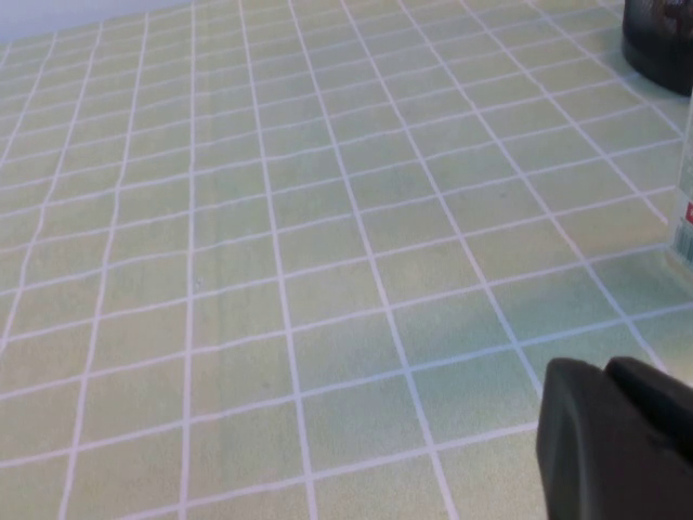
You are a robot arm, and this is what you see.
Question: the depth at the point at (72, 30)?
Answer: The camera is 0.658 m from the point at (72, 30).

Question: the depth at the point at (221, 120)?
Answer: The camera is 0.471 m from the point at (221, 120).

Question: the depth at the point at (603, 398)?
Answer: The camera is 0.094 m from the point at (603, 398).

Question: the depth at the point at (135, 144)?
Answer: The camera is 0.463 m from the point at (135, 144).

